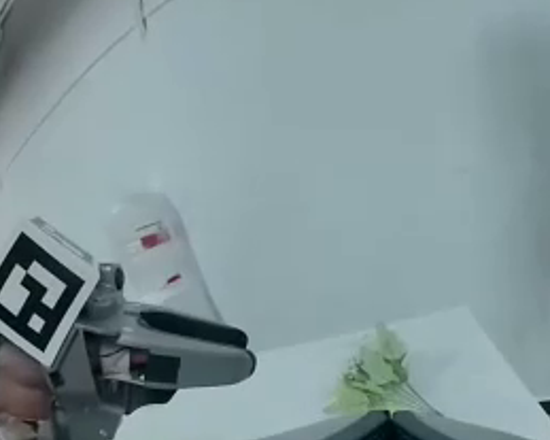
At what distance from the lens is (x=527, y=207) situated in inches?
30.78

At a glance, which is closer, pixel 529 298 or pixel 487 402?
pixel 487 402

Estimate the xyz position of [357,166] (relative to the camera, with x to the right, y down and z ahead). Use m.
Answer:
(0.274, -0.187, 1.084)

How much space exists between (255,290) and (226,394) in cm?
79.1

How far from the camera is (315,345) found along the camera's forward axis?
72.8cm

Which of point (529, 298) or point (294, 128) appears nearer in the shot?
point (529, 298)

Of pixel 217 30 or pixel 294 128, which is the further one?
pixel 217 30

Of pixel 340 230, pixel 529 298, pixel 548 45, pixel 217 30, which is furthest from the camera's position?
pixel 217 30

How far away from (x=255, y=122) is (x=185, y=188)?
1.572 feet

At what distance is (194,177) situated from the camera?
1510 millimetres

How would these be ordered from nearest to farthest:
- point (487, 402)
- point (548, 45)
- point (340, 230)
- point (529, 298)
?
point (487, 402) → point (548, 45) → point (529, 298) → point (340, 230)

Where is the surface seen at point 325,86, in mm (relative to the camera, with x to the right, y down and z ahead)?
(155, -467, 1098)

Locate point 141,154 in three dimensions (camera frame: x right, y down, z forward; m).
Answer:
(-0.675, -0.327, 1.687)

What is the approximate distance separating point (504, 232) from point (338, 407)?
798 millimetres

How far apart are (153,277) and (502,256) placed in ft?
4.703

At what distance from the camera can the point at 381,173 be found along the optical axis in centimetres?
104.1

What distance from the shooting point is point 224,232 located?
4.838 feet

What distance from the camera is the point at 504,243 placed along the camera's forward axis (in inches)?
33.06

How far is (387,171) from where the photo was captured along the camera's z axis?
1027 millimetres

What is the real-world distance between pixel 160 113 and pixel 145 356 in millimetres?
1531

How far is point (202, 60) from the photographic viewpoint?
137.7 centimetres

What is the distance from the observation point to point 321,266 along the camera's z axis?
4.057 feet

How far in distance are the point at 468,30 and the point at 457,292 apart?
0.873 meters
